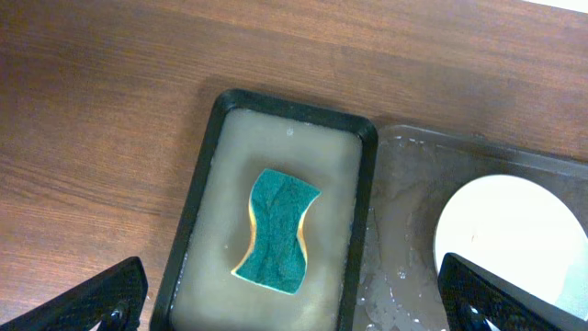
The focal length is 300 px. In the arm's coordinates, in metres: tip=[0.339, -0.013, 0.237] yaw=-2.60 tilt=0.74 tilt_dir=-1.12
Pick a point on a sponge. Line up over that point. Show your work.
Sponge: pixel (270, 267)
Spot straight below the gripper: (276, 259)
Gap right in the picture: about -0.005 m
Gap up in the picture: about -0.008 m
Picture right, in the arm's axes = (cos(yaw), sin(yaw)) = (cos(-2.60), sin(-2.60)) = (-0.857, -0.516)
Picture up, in the arm's axes = (-sin(yaw), cos(yaw)) = (0.516, -0.857)
Move = gap right * picture right + gap up * picture up = -0.005 * (-0.857, -0.516) + (-0.008) * (0.516, -0.857) = (0.000, 0.009) m
Target = tip + move = (0.339, -0.013) + (0.000, 0.009) = (0.339, -0.004) m
Length of the move = sqrt(0.000^2 + 0.009^2) = 0.009 m
Already lined up (within 0.02 m)? 0.009 < 0.02, so yes
